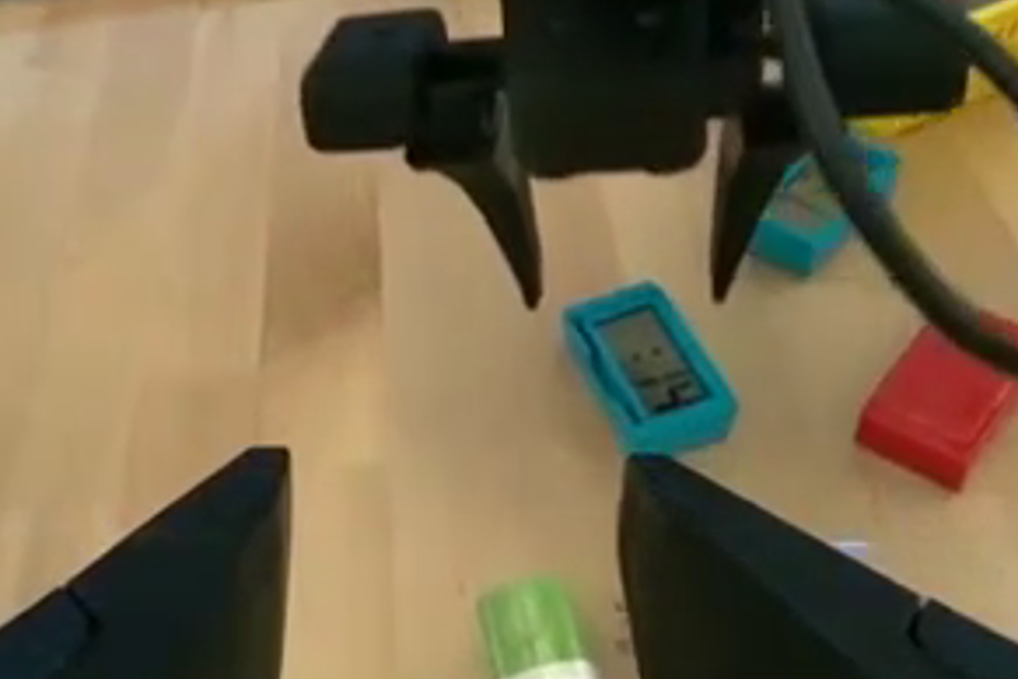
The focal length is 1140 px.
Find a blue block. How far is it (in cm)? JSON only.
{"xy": [666, 397], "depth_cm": 37.6}
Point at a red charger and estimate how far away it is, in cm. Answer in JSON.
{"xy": [939, 407], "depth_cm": 35.1}
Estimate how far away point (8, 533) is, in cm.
40.1
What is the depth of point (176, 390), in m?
0.433
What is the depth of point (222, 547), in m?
0.082
